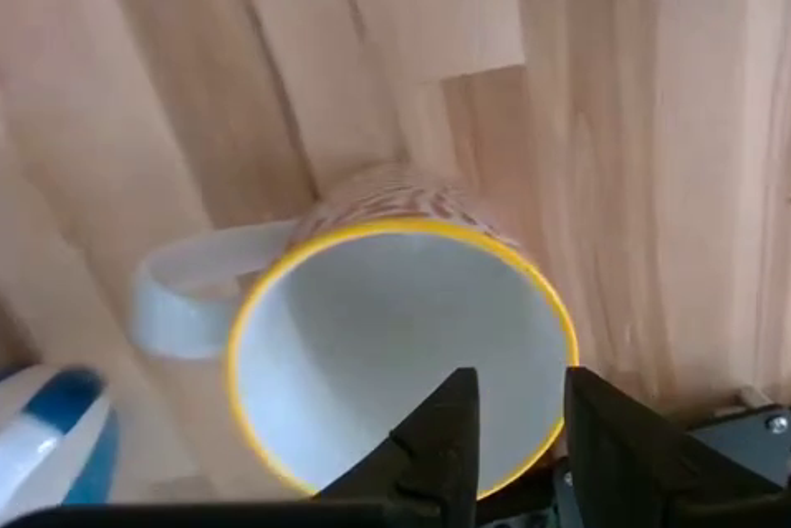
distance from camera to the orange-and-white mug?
21.7 cm.
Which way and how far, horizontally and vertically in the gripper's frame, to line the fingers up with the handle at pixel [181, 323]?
13.1 cm to the left; 2.9 cm down.
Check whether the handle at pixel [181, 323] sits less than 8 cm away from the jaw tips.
No.
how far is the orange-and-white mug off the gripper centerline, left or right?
4.2 cm to the left.
